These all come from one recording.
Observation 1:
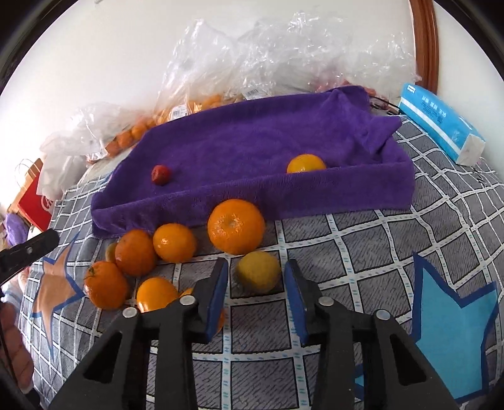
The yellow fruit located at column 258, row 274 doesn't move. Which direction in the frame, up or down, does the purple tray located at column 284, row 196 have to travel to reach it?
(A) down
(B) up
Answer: (A) down
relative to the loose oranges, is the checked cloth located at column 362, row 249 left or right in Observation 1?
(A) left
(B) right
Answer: (B) right
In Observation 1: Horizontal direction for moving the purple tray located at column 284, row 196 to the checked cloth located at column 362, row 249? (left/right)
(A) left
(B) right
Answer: (B) right
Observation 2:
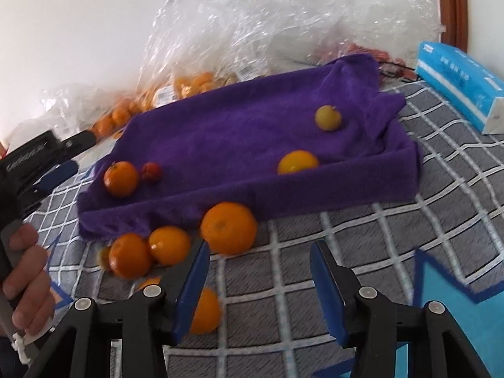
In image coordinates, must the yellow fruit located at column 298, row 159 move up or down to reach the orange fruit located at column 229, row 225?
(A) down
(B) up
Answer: (A) down
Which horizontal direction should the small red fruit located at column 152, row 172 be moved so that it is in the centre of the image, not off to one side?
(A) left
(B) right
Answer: (B) right
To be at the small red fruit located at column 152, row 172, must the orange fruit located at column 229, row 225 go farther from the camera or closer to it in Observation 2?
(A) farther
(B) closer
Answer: (A) farther
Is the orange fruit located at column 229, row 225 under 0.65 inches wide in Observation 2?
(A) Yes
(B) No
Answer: (B) No
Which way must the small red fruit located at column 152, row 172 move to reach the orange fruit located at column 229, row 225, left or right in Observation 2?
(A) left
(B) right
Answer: (B) right
